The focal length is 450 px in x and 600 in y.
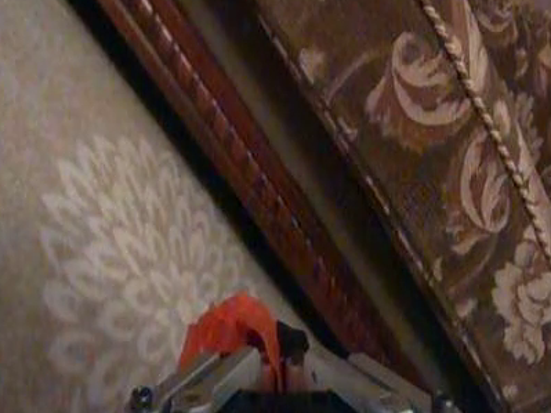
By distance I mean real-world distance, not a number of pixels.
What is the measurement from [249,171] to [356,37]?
9.59 inches

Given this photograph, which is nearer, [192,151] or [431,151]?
[431,151]

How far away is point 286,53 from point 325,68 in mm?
50

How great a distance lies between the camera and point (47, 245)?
1.554 ft

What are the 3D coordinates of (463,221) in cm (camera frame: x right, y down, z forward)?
(27.1, 1.6, 66.4)

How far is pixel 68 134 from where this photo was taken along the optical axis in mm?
560

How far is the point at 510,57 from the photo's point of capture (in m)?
1.237

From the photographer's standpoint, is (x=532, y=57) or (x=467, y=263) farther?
(x=532, y=57)

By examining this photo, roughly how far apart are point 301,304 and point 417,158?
0.435m

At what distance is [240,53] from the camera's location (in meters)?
0.640

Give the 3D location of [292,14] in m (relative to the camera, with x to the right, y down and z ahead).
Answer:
(0.019, -0.172, 0.533)

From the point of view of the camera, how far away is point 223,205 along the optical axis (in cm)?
83.6

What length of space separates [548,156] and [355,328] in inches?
34.68

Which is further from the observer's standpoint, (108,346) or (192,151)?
(192,151)

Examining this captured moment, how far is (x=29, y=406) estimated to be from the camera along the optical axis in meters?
0.394

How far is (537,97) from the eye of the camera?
4.253 feet

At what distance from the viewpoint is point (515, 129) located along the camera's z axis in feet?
2.169

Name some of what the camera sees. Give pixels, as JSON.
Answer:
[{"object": "bag", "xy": [227, 332]}]
